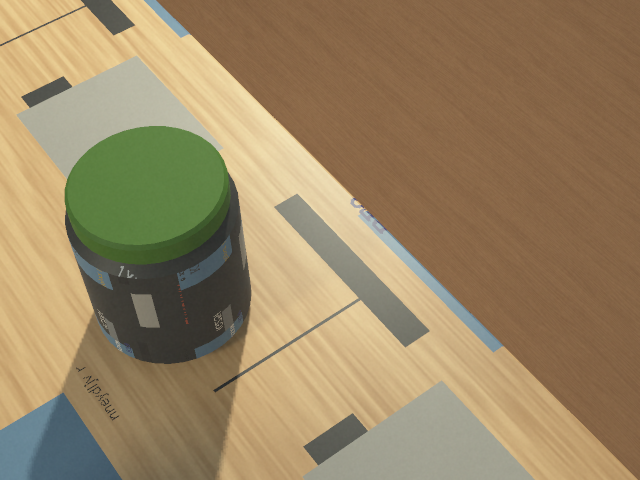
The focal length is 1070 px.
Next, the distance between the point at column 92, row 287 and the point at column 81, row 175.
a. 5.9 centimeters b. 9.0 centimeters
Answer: a
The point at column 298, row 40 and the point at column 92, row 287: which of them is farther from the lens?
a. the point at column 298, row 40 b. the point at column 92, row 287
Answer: a
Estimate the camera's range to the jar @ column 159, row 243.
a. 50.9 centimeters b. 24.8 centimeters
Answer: a
